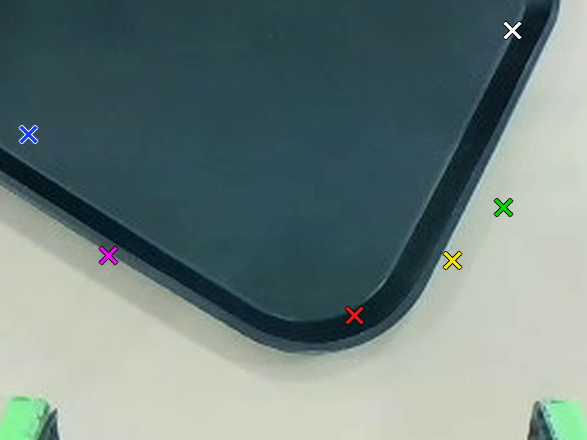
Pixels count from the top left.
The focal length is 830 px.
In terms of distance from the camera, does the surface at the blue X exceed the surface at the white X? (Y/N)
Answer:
N.
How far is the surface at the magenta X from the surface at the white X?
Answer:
228 millimeters.
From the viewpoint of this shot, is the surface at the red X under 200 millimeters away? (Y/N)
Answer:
N.
